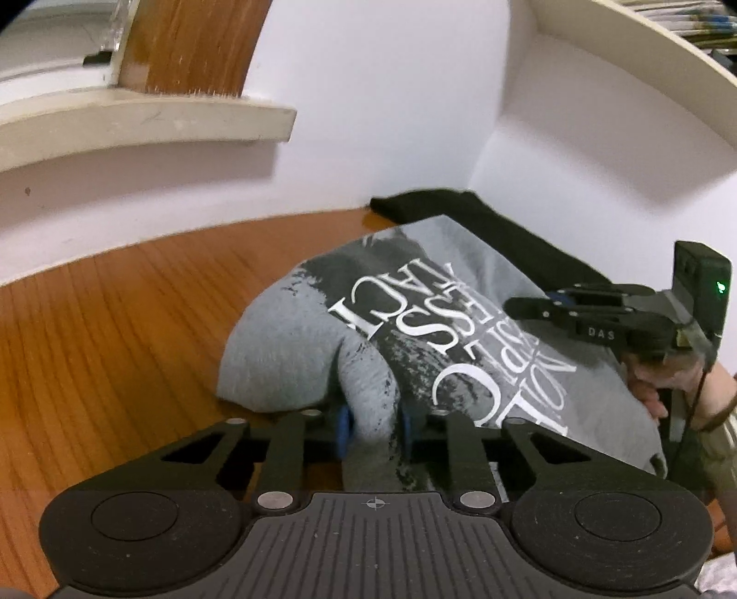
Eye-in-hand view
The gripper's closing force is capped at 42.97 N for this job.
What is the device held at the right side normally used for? Gripping and picking things up
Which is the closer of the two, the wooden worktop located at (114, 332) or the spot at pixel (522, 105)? wooden worktop located at (114, 332)
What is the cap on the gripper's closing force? 42.97 N
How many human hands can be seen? There is one human hand in view.
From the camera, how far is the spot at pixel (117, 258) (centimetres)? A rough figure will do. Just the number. 20
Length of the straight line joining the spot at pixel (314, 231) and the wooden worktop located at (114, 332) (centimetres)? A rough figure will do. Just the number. 22
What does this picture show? A black gripper in the foreground and a second hand-held gripper on the right are at a crumpled grey printed cloth on a brown wood-grain surface.
